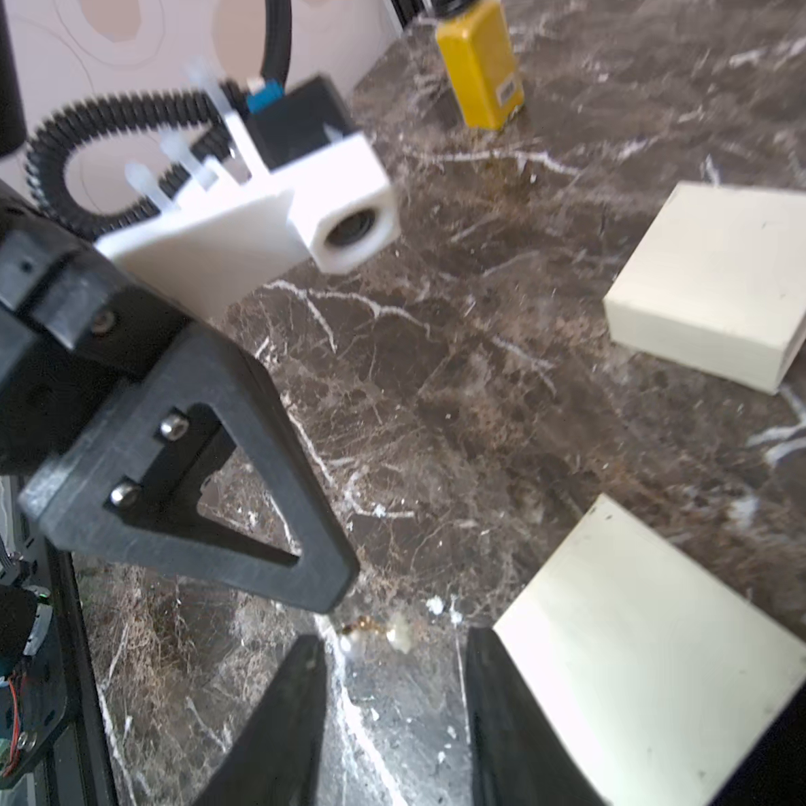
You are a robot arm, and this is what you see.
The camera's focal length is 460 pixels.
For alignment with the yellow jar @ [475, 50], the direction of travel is right.
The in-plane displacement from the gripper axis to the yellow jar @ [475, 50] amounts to 5.9 centimeters to the right and 15.3 centimeters up.
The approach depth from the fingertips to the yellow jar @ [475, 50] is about 36.6 centimeters.
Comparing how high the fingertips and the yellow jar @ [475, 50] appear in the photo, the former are lower.
